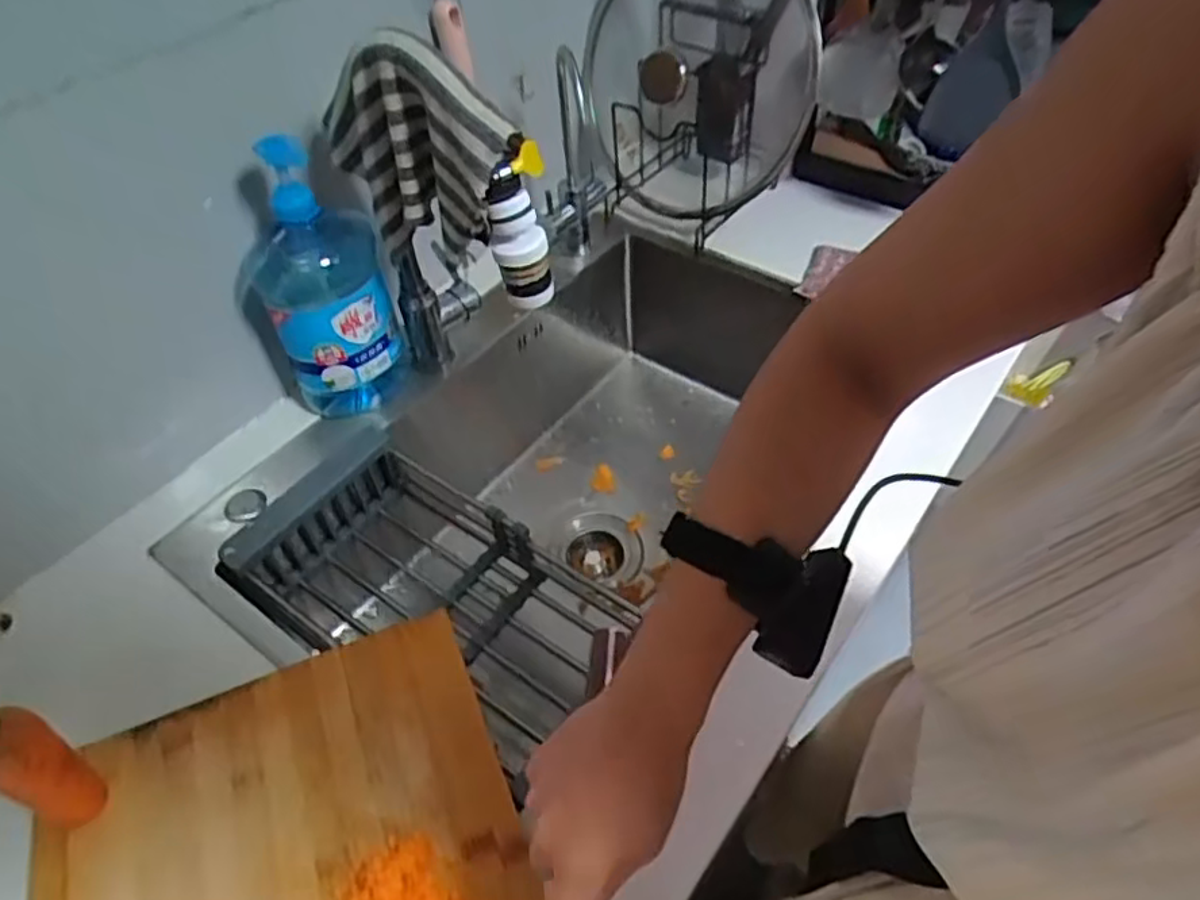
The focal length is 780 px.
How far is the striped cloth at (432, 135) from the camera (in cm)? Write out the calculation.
Opposite edges: (334, 91), (486, 240)
Physical size ≈ 16.7 cm
Size in the image = √((486 - 334)² + (240 - 91)²) = 213 px
Depth = focal length · physical size / size in the image = 780 · 16.7 / 213 = 61.2 cm
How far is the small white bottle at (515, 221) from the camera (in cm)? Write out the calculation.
Opposite edges: (512, 134), (529, 309)
Physical size ≈ 13.6 cm
Size in the image = √((529 - 512)² + (309 - 134)²) = 176 px
Depth = focal length · physical size / size in the image = 780 · 13.6 / 176 = 60.3 cm
